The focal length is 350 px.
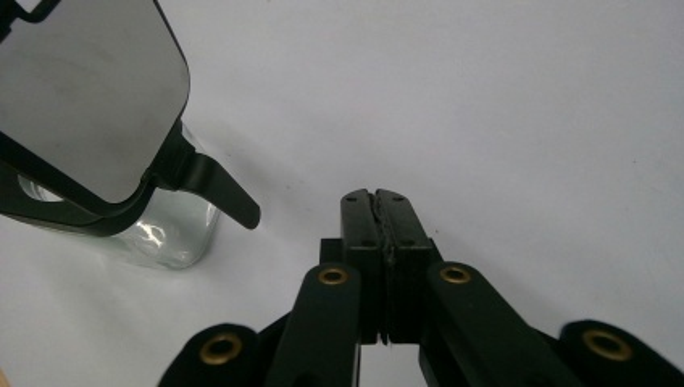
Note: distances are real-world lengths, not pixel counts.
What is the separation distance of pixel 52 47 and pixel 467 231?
0.662ft

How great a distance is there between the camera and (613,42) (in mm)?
266

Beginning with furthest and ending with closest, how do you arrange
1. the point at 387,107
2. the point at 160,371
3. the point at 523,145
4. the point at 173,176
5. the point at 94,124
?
the point at 387,107
the point at 523,145
the point at 160,371
the point at 173,176
the point at 94,124

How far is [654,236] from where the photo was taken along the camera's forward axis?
200mm

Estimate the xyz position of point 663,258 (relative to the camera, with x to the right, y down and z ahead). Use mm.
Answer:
(180, 37, 195)

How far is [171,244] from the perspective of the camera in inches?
8.36

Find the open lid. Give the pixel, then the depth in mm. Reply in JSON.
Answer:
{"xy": [84, 97], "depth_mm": 98}

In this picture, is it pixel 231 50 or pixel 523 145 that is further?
pixel 231 50

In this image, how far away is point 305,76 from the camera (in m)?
0.28

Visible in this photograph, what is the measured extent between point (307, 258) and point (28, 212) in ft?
0.44

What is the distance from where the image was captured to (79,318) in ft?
0.69

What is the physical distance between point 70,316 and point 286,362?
0.752 ft

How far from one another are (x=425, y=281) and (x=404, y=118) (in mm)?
195

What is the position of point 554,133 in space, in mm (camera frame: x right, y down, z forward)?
(144, -41, 236)

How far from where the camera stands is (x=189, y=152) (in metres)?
0.15

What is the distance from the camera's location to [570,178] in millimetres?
220

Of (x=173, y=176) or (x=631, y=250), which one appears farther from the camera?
(x=631, y=250)

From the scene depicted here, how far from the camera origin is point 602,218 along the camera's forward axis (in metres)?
0.21
